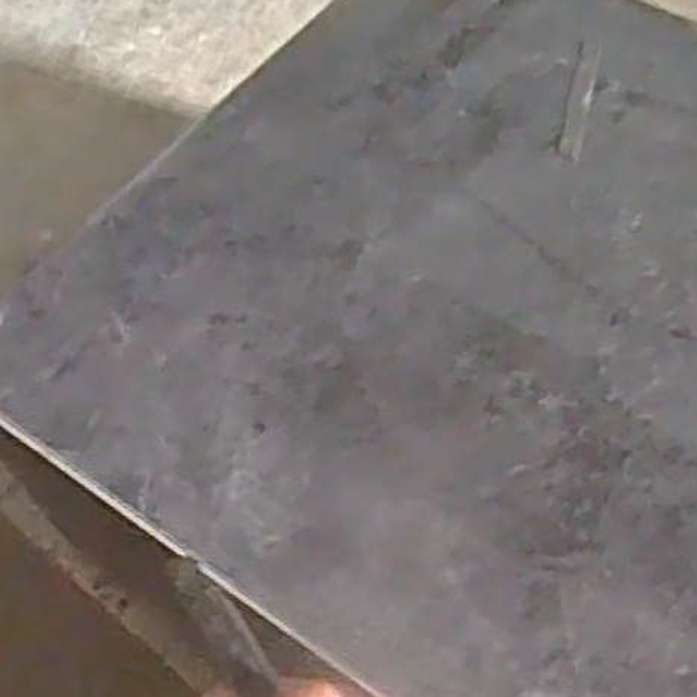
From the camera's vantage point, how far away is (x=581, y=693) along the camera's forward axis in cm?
37.2

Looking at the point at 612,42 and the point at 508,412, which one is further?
the point at 612,42

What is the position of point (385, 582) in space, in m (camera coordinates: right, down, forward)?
(0.013, 0.082, 0.399)

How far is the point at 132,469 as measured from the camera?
438mm

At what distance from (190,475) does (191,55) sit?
56.0cm

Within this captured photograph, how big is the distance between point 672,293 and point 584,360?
4.9 centimetres

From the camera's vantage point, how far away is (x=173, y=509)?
42.8 cm

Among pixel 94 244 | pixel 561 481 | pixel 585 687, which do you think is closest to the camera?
pixel 585 687

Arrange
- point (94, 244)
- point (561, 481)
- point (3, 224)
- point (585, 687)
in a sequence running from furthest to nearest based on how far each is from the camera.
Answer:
1. point (3, 224)
2. point (94, 244)
3. point (561, 481)
4. point (585, 687)

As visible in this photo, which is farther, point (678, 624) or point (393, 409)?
point (393, 409)

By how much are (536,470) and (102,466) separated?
16.6cm

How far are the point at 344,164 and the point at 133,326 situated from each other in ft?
0.393

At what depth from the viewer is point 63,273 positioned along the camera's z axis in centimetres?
49.9

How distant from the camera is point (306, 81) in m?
0.549

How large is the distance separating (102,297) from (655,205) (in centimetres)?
24.2

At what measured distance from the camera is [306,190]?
20.03 inches

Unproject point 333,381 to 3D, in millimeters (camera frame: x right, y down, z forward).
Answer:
(-6, 13, 452)

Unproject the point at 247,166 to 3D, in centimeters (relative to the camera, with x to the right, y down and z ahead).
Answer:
(-4.7, -8.4, 52.4)

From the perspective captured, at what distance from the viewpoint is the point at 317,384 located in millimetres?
452

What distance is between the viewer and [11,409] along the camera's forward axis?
46.4cm

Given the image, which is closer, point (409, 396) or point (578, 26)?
point (409, 396)

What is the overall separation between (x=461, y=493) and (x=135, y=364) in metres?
0.149

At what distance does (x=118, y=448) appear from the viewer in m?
0.446
